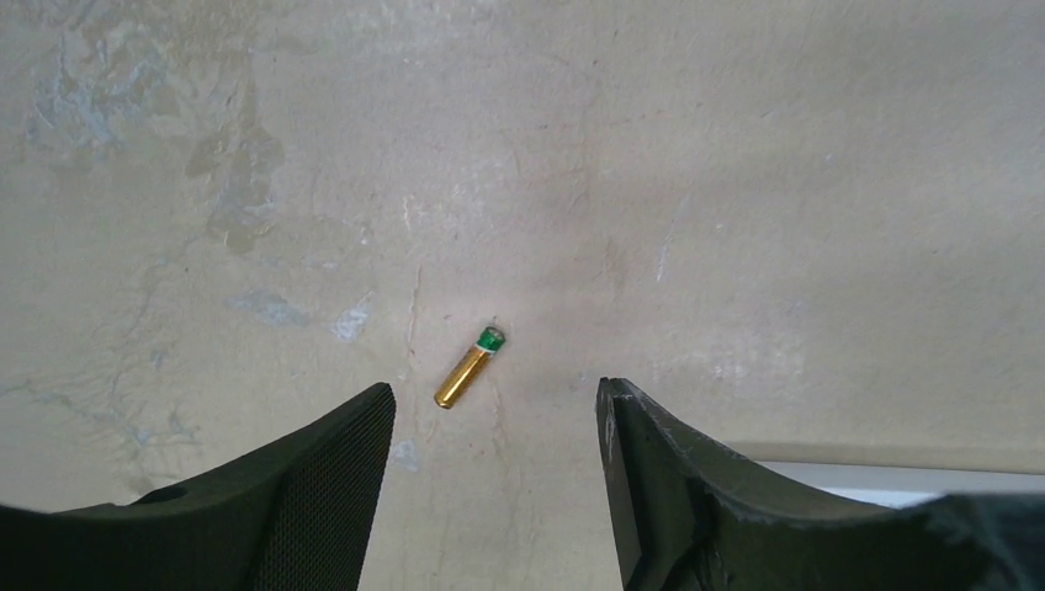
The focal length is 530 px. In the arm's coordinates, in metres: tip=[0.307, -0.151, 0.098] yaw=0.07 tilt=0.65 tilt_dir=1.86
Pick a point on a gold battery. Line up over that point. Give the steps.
Gold battery: at (473, 362)
Where the gripper would land: (541, 316)
Gap right in the image ≈ -0.031 m
Gap up in the image ≈ -0.023 m
Image right, in the arm's axes = (cos(yaw), sin(yaw)) = (cos(0.07), sin(0.07)) = (0.998, 0.070)
Image up, in the arm's axes = (-sin(yaw), cos(yaw)) = (-0.070, 0.998)
Move = gap right × image right + gap up × image up = -0.031 × (0.998, 0.070) + (-0.023) × (-0.070, 0.998) = (-0.029, -0.025) m
New position = tip + move = (0.307, -0.151) + (-0.029, -0.025) = (0.278, -0.176) m
Distance to move = √((-0.029)² + (-0.025)²) = 0.038 m
Lined up already (within 0.02 m)? 0.038 ≥ 0.02, so no
